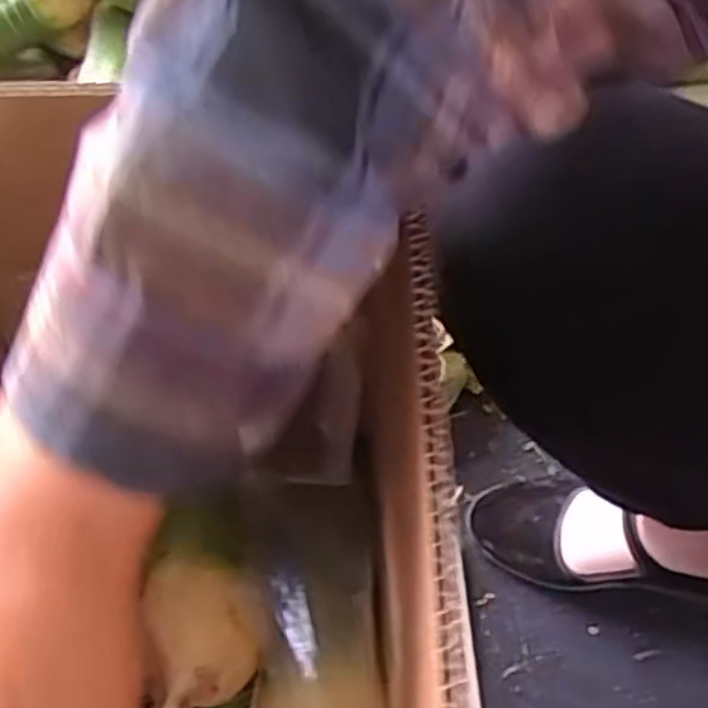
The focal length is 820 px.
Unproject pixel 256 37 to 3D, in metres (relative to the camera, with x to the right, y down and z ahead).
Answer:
(-0.022, -0.070, 0.182)

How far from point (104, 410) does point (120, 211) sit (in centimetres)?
4.6

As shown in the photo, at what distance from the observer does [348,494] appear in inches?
13.87

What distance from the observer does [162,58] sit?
19.5 cm

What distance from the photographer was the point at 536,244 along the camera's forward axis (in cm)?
31.3

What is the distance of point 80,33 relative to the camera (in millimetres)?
783

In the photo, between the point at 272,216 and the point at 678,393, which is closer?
the point at 272,216

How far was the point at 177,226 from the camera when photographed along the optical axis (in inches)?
7.45

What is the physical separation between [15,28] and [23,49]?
0.029m

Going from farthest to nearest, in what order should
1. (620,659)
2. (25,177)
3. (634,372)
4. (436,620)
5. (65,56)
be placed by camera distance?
(65,56) → (620,659) → (634,372) → (25,177) → (436,620)

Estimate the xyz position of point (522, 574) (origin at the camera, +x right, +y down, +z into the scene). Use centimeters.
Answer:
(13.1, 17.2, 63.8)

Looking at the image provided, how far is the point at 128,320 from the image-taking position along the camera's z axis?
0.617ft

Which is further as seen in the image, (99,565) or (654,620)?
(654,620)

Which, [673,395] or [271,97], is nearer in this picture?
[271,97]

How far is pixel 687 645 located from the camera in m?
0.610

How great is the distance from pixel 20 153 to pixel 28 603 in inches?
6.63

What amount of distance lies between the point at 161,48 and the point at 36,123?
0.106 metres

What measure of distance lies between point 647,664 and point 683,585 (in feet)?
0.251

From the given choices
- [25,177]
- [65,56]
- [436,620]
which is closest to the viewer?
[436,620]

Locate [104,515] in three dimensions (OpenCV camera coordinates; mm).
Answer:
(-61, 39, 197)

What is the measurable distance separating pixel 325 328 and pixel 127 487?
6.2 centimetres

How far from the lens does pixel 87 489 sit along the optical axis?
194 millimetres

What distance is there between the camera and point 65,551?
0.196 metres
